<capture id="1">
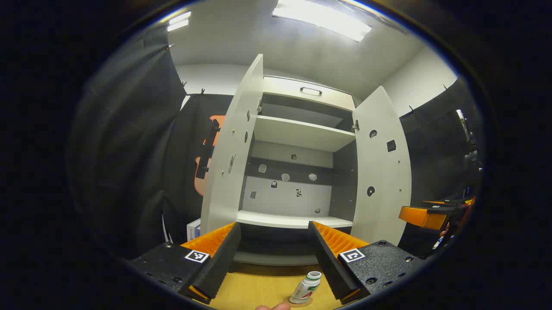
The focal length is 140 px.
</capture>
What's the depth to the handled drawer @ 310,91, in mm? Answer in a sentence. From the lens, the handled drawer @ 310,91 is about 598 millimetres away.
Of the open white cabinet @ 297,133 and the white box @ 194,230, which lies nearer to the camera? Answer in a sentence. Of the white box @ 194,230 and the open white cabinet @ 297,133, the one nearer the lens is the white box.
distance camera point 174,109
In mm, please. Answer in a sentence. The depth of point 174,109 is 806 millimetres.
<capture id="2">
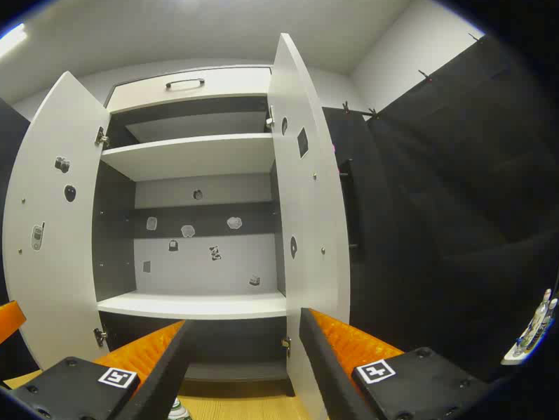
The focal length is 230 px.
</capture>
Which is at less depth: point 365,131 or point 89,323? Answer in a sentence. Comparing point 365,131 and point 89,323, the smaller distance from the camera belongs to point 89,323.
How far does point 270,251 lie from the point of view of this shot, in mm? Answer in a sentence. In this image, the depth of point 270,251 is roughly 789 millimetres.
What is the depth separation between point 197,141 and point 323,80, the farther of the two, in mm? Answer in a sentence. The camera's distance to point 323,80 is greater than its distance to point 197,141 by 1399 millimetres.
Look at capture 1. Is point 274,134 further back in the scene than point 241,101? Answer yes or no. yes
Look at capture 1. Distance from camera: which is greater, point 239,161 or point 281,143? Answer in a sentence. Measured from the camera, the farther of point 239,161 and point 281,143 is point 281,143.
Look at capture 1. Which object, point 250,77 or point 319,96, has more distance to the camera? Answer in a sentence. Between point 250,77 and point 319,96, the one lying at greater depth is point 319,96.
